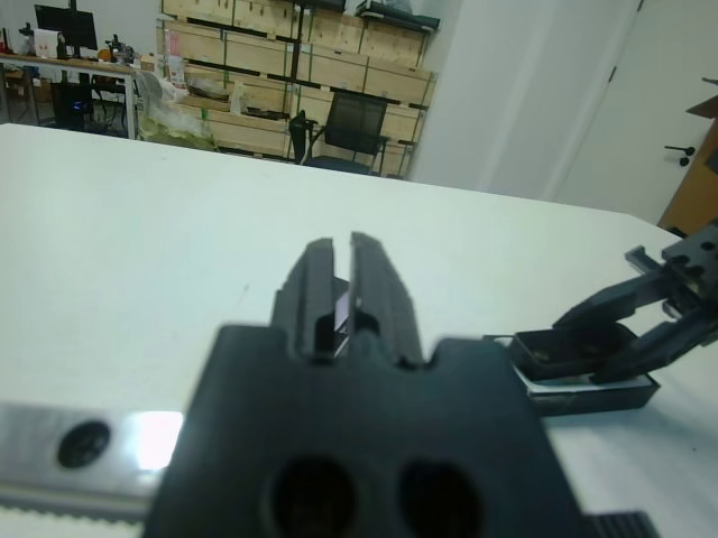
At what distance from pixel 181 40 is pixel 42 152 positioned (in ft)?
10.089

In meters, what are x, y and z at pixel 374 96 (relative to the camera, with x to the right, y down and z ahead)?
(0.280, -1.541, 2.917)

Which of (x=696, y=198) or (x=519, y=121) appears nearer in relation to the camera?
(x=696, y=198)

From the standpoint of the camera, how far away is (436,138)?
2920mm

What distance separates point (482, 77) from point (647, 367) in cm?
312.4

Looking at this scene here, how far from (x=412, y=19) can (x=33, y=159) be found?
3.219 meters

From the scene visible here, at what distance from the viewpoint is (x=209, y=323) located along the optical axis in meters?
0.227

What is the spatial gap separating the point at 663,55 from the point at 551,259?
298.3 centimetres

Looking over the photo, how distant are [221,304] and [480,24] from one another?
3.196 metres

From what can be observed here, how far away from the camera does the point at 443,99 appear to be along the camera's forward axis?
2.774 meters

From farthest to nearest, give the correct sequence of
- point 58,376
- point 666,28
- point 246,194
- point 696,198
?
point 666,28
point 696,198
point 246,194
point 58,376

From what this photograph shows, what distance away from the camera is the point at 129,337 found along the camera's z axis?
20.5 cm

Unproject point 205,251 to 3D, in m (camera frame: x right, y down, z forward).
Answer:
(-0.128, -0.019, 0.311)

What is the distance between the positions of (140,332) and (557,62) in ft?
11.348

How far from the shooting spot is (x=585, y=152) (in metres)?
2.786

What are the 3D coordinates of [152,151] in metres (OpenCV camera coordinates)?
(-0.322, -0.202, 0.558)

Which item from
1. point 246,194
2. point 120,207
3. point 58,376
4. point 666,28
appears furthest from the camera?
point 666,28

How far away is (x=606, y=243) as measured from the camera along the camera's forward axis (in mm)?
548

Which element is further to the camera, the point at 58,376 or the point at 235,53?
the point at 235,53

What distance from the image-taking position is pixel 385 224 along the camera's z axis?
452 millimetres

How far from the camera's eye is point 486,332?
10.83 inches

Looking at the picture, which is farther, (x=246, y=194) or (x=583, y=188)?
(x=583, y=188)

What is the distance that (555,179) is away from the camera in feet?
9.879
